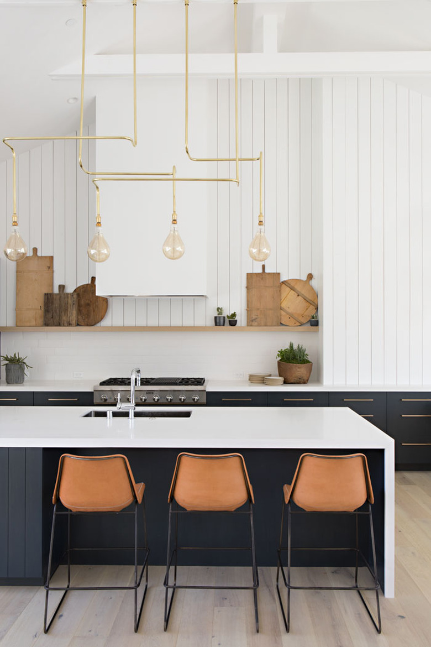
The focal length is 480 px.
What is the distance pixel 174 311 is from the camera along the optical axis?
17.9 feet

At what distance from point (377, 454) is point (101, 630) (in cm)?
171

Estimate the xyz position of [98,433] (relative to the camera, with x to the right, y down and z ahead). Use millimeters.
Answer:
(-638, 602, 2635)

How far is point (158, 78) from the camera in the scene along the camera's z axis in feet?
14.5

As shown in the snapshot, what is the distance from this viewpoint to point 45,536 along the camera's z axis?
2.72 m

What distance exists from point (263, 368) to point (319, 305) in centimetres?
93

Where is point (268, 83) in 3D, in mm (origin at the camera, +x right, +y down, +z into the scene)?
(606, -2730, 5484)

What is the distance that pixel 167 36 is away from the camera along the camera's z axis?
15.3ft

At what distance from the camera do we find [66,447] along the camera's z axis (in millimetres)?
2592

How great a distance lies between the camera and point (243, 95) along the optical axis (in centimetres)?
550

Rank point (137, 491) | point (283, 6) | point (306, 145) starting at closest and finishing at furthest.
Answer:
point (137, 491) < point (283, 6) < point (306, 145)

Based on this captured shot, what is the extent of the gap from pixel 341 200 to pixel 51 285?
11.0 ft

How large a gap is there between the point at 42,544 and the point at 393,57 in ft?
14.7

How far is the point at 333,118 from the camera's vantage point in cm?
500

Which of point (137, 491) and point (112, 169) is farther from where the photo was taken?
point (112, 169)

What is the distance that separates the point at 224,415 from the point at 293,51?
165 inches

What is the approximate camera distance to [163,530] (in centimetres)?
293

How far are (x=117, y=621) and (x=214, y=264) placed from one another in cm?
382

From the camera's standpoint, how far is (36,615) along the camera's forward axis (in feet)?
8.00

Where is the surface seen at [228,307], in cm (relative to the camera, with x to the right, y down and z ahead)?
(15, -18, 550)

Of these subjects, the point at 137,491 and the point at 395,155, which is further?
the point at 395,155

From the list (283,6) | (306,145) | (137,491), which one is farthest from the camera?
(306,145)
